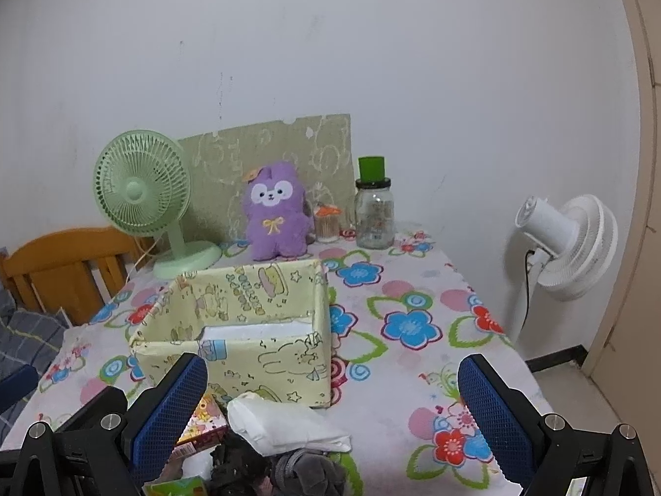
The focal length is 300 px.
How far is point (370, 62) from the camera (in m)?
0.573
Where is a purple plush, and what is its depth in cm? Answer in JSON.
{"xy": [278, 227], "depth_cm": 60.5}
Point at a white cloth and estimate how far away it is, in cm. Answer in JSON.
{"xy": [272, 427], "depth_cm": 19.7}
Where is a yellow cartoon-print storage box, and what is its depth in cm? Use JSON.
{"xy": [259, 327], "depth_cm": 39.9}
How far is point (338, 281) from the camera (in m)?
0.522
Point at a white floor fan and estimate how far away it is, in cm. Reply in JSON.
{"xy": [574, 237], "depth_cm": 55.3}
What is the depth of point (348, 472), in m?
0.220
